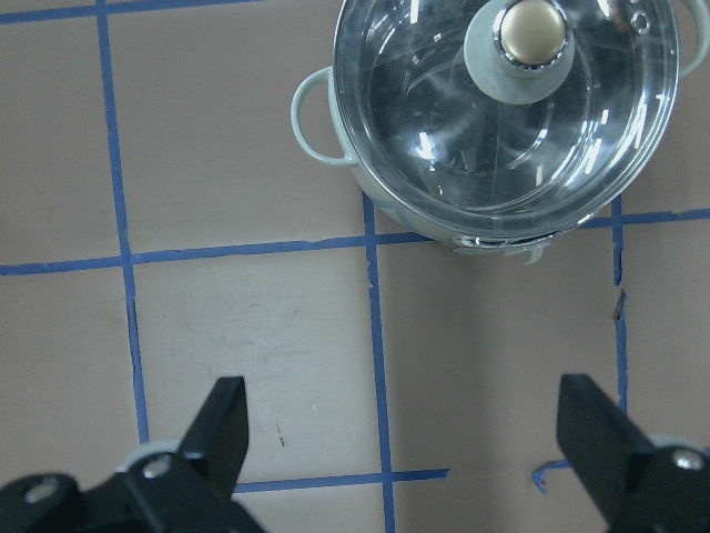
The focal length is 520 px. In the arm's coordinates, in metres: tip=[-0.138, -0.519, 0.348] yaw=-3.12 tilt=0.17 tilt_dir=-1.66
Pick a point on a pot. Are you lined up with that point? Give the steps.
Pot: pixel (494, 121)
Where the gripper would land: (378, 290)
Error right in the picture ~ 0.101 m
Error up in the picture ~ 0.150 m
Picture right, in the arm's axes = (cos(yaw), sin(yaw)) = (cos(-3.12), sin(-3.12)) = (-1.000, -0.022)
Picture up, in the arm's axes = (-sin(yaw), cos(yaw)) = (0.022, -1.000)
Move = error right * picture right + error up * picture up = 0.101 * (-1.000, -0.022) + 0.150 * (0.022, -1.000) = (-0.098, -0.152) m
Goal = tip + move = (-0.138, -0.519) + (-0.098, -0.152) = (-0.236, -0.671) m
Distance to move = sqrt((-0.098)**2 + (-0.152)**2) = 0.181 m
Lined up (within 0.02 m)? 0.181 >= 0.02, so no
